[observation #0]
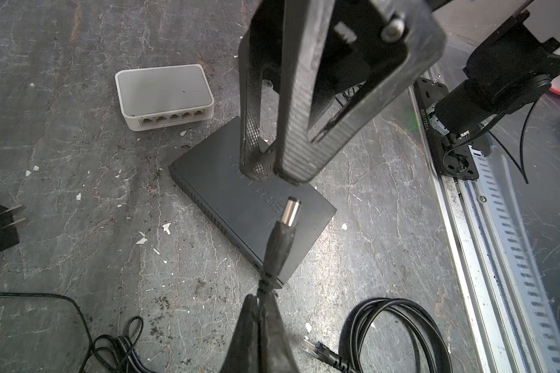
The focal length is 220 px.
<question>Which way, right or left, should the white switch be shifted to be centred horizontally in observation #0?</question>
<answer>Right</answer>
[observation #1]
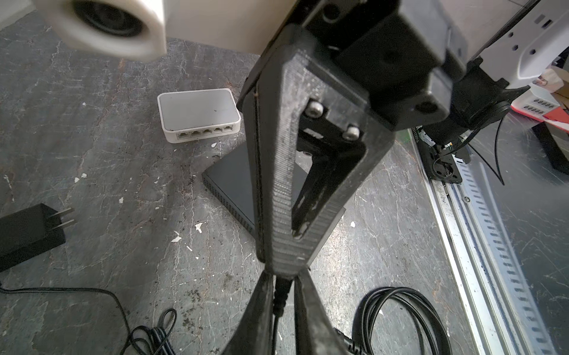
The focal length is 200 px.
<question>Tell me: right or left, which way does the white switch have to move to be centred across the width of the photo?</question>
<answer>Right</answer>
